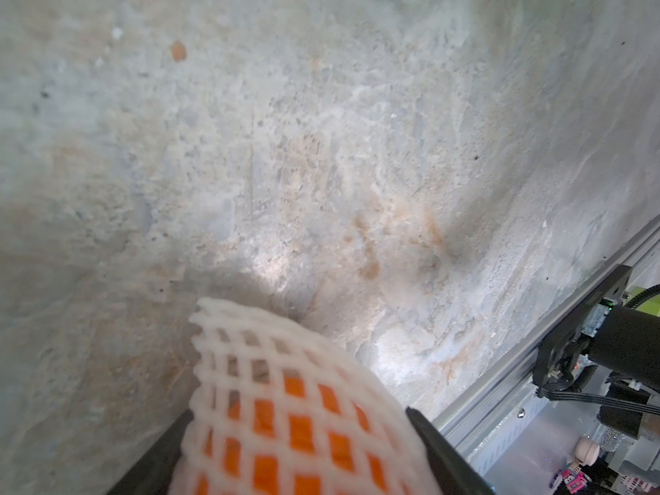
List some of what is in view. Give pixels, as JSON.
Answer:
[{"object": "foam net", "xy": [256, 343]}]

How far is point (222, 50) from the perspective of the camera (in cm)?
6.7

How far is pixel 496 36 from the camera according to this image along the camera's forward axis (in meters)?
0.130

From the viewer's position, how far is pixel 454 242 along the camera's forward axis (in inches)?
6.05

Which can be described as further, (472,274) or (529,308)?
(529,308)

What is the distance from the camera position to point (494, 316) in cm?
20.9

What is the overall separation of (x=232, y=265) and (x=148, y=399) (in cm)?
4.5

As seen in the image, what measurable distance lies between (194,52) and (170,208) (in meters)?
0.035

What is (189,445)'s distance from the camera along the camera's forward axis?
0.062 m

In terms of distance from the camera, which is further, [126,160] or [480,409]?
[480,409]

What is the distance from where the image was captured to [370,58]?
0.309 ft

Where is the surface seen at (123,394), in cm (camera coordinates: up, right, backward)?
(-3.9, -5.9, -7.0)

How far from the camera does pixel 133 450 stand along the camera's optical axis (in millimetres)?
75

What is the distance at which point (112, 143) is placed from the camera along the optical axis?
2.27 inches

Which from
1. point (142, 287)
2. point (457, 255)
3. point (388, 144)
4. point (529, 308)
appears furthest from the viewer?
point (529, 308)

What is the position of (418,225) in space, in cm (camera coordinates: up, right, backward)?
(0.9, 3.9, -13.2)

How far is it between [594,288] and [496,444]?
0.192 m

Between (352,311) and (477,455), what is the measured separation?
236mm
